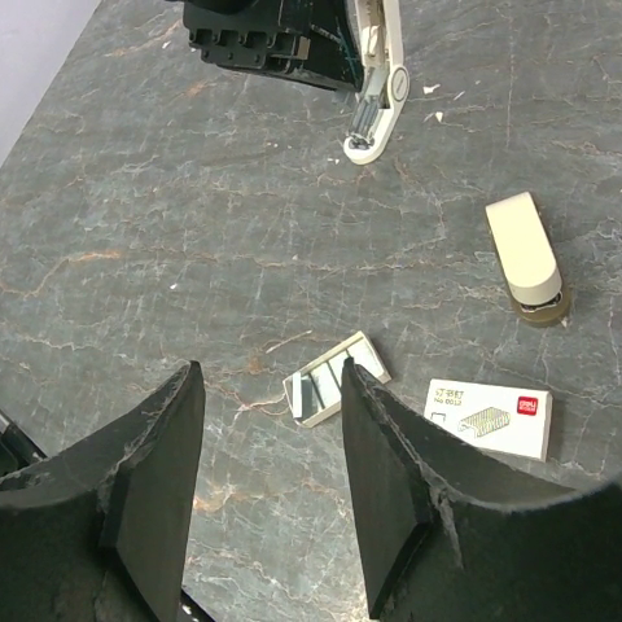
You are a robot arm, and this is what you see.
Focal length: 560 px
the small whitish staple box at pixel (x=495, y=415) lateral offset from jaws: Right by 10 cm
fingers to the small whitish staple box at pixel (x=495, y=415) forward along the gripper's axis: 4 cm
